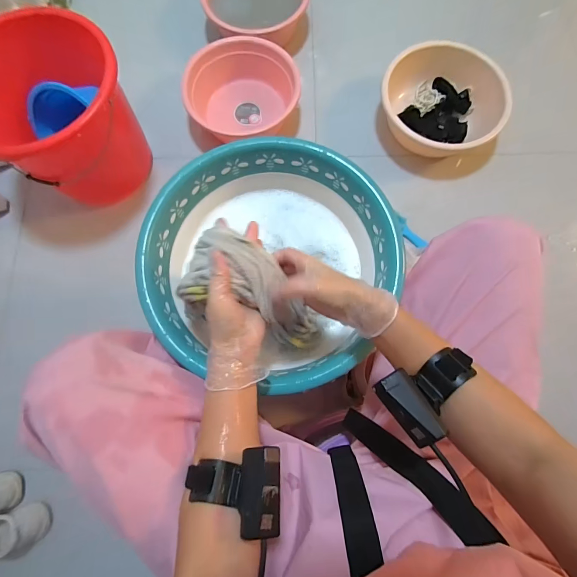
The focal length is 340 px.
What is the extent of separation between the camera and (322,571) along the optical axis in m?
0.30

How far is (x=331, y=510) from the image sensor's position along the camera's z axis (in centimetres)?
33.9

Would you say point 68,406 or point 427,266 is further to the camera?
point 427,266

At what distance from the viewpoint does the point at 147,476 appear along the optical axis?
1.048ft

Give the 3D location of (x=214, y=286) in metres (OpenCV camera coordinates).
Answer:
(-0.078, -0.002, 0.354)

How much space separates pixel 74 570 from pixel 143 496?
0.80 m

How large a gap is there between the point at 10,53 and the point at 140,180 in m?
0.34

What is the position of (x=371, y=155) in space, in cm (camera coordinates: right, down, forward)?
(23.0, -36.9, 92.7)

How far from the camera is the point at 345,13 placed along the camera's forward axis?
5.935 feet

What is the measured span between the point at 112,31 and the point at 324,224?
114.2 centimetres

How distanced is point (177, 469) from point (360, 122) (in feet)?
3.03

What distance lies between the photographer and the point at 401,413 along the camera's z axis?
1.022 ft

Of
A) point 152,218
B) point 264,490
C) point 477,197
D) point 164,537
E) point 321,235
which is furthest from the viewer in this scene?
point 477,197

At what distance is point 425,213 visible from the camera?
90.2 centimetres

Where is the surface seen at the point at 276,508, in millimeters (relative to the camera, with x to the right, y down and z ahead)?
(-10, 190, 288)

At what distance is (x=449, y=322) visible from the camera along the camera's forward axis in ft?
1.53

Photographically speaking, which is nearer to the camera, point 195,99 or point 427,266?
point 427,266

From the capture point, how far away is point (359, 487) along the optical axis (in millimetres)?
365

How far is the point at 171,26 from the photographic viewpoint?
116.8cm

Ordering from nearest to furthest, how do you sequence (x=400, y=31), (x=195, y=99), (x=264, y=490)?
(x=264, y=490), (x=195, y=99), (x=400, y=31)

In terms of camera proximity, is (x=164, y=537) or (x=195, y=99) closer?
(x=164, y=537)

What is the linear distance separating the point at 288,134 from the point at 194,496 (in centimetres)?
96.5

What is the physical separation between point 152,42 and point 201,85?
0.45m
